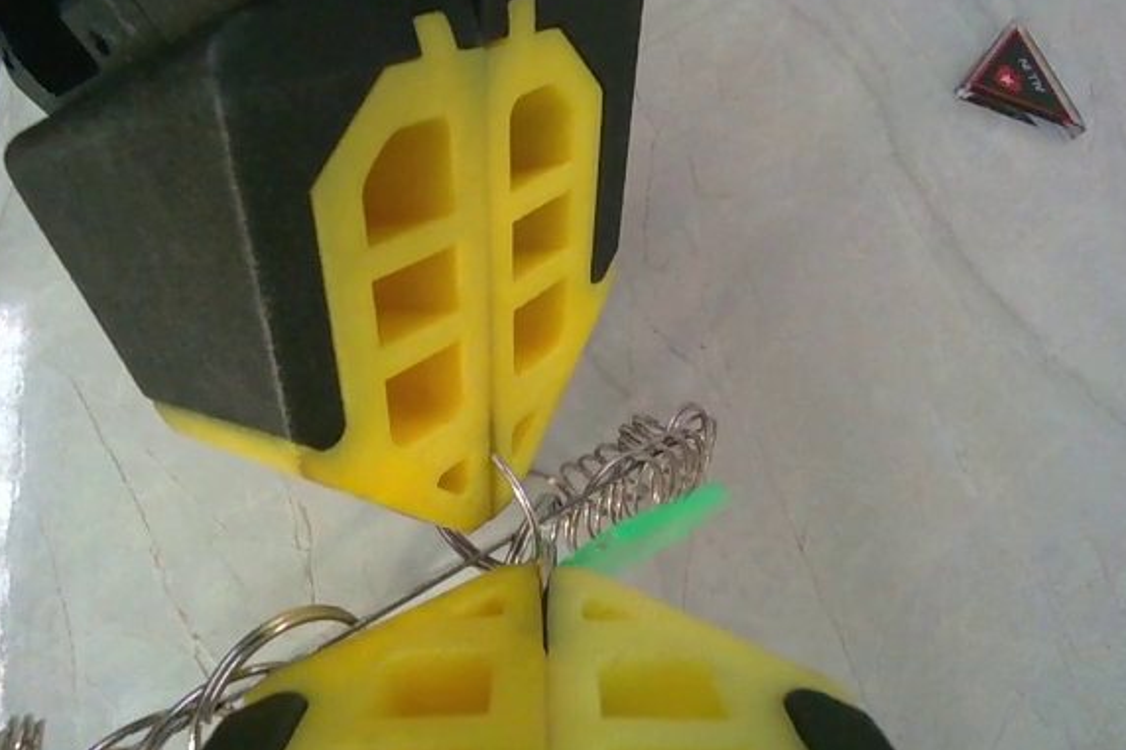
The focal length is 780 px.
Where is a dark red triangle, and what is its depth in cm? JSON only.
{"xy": [1020, 79], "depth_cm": 37.6}
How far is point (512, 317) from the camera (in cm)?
8.7
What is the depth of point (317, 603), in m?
0.219
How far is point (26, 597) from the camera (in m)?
0.202
